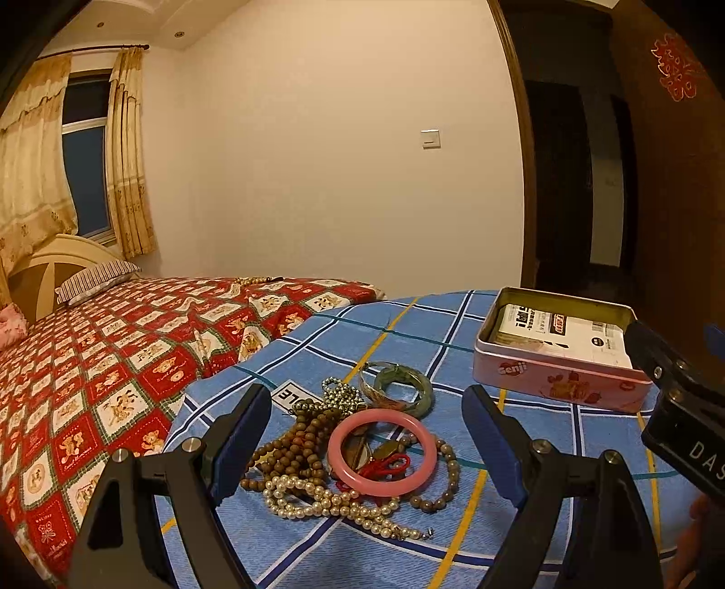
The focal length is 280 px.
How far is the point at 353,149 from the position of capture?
1290mm

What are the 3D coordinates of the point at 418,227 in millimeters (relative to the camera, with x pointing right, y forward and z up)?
(267, 1359, 433)

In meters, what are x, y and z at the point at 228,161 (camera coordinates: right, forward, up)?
(-0.954, 1.569, 1.047)

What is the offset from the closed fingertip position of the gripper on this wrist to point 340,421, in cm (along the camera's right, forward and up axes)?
(-2.0, 8.7, -5.5)

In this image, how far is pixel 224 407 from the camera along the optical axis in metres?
0.229

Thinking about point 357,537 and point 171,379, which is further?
point 171,379

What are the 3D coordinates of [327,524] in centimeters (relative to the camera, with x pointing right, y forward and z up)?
(-2.5, 14.2, -13.8)

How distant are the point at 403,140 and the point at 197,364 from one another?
52.29 inches

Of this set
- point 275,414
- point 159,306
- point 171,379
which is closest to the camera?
point 275,414

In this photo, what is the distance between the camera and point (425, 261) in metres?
1.423

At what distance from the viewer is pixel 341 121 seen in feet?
4.066

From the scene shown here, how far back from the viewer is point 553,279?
2.281 meters

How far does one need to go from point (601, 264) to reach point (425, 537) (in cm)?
343.7

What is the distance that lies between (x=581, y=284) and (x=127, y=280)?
3.738 meters

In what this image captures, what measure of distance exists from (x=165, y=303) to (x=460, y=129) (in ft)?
4.586

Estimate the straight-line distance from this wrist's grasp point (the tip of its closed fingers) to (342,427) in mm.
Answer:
88

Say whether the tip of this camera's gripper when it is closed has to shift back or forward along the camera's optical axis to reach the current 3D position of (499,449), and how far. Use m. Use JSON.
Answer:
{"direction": "back", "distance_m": 0.056}

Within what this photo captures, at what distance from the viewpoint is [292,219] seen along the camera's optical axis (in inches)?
62.85

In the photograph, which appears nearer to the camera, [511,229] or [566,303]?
[566,303]

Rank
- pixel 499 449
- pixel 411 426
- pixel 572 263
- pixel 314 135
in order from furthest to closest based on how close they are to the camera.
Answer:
pixel 572 263, pixel 314 135, pixel 411 426, pixel 499 449

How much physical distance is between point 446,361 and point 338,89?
154.5 cm

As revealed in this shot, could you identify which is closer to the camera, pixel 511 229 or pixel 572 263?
pixel 511 229

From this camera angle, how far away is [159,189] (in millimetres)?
1604

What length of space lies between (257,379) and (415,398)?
0.532 ft

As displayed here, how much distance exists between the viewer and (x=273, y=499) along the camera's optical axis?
0.156 m

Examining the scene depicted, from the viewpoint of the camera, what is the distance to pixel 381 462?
181mm

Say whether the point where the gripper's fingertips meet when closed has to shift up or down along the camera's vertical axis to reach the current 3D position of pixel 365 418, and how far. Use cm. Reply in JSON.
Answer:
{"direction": "down", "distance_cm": 5.0}
